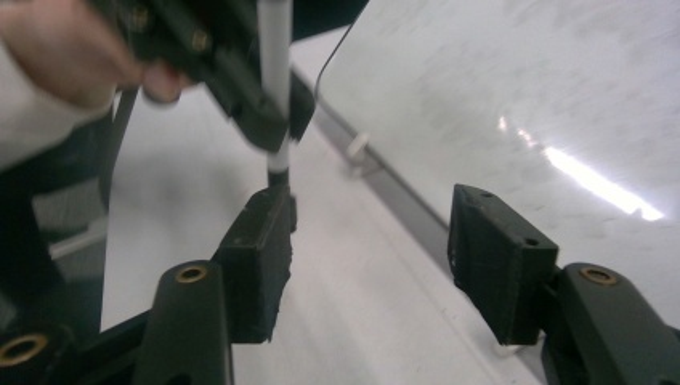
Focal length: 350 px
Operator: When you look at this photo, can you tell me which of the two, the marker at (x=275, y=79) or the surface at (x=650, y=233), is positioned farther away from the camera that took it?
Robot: surface at (x=650, y=233)
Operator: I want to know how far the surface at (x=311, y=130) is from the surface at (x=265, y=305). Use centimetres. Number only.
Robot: 30.2
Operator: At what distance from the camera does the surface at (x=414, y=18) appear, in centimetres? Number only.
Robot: 28.5
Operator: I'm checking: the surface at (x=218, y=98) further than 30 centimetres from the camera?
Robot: no
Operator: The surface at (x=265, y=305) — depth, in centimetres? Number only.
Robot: 7.5
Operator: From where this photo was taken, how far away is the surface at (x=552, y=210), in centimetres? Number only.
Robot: 17.7
